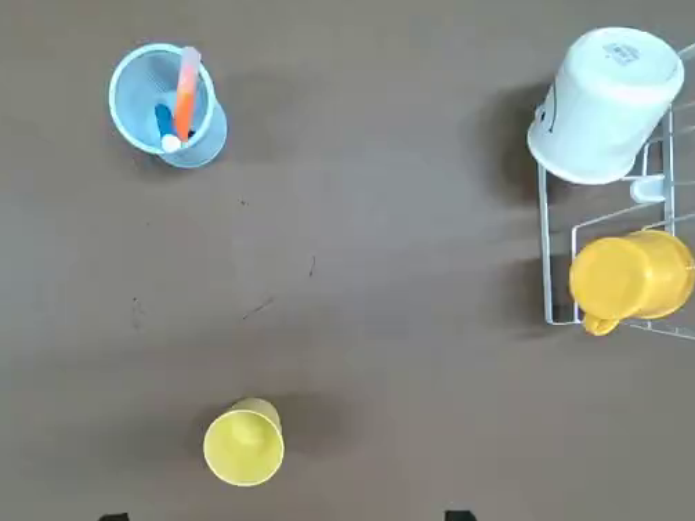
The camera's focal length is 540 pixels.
Q: Suppose the robot picks up the blue cup seen at column 147, row 75, then the yellow IKEA cup seen at column 639, row 275. Which way does its hand move between the picks, right or left? Format: JSON
A: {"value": "right"}
Q: Zoomed in at the top of this image and scrolling down, which of the yellow IKEA cup seen at column 639, row 275 or the blue cup seen at column 147, row 75 comes into view first? Format: JSON
A: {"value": "the blue cup"}
Q: As the camera sees it, on which side, left or right, is the yellow IKEA cup seen at column 639, row 275 free to be touched without a sideways swipe also catching the blue cup seen at column 147, row 75? Format: JSON
A: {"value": "right"}
